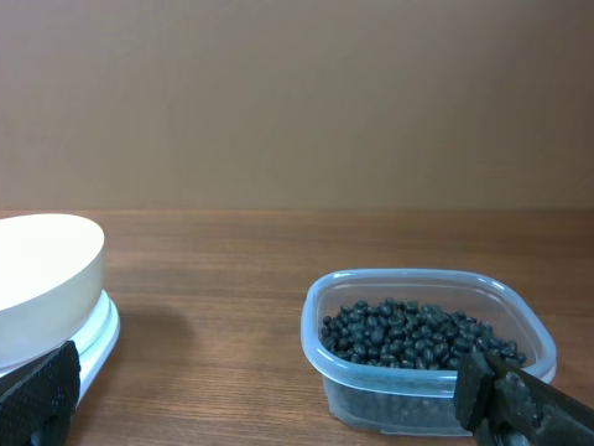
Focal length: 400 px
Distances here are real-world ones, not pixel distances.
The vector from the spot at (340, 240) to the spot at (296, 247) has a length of 6.2 cm.
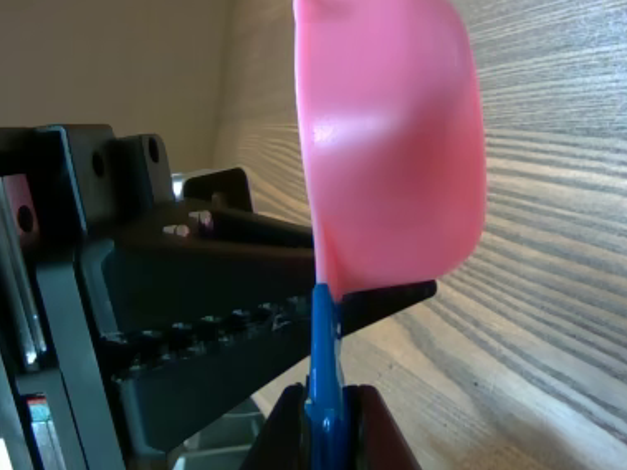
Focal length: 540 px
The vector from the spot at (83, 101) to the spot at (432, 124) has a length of 70.2 cm.
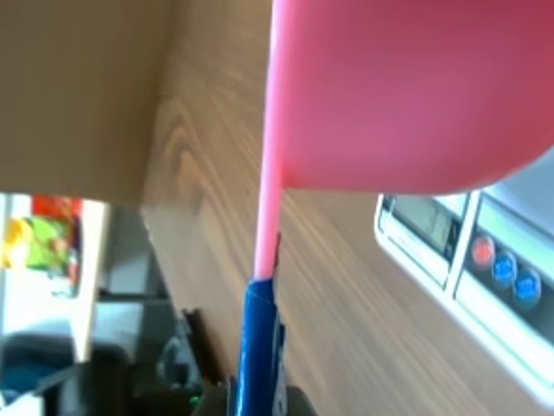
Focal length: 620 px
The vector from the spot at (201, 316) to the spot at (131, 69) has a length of 44.6 cm.
